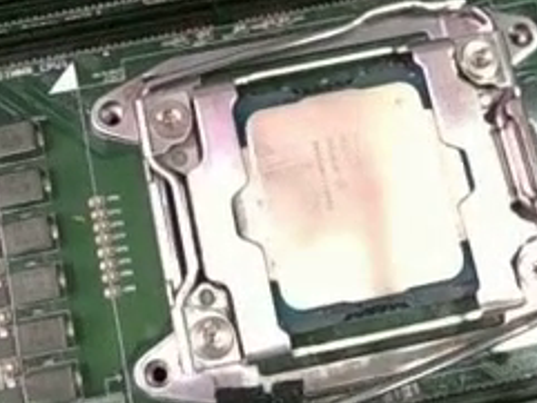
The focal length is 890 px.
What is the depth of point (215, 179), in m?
0.187
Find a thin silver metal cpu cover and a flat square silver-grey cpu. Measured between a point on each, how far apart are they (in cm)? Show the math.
Thin silver metal cpu cover: pixel (194, 185), depth ~ 18.7 cm
Flat square silver-grey cpu: pixel (359, 185), depth ~ 18.5 cm
Offset across the image ~ 3.4 cm
Depth offset = 18.7 - 18.5 = 0.2 cm
Straight-line distance = sqrt(offset across the image**2 + depth offset**2) = sqrt(3.4**2 + 0.2**2) = 3.4 cm
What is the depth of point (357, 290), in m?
0.180
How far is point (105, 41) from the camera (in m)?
0.199
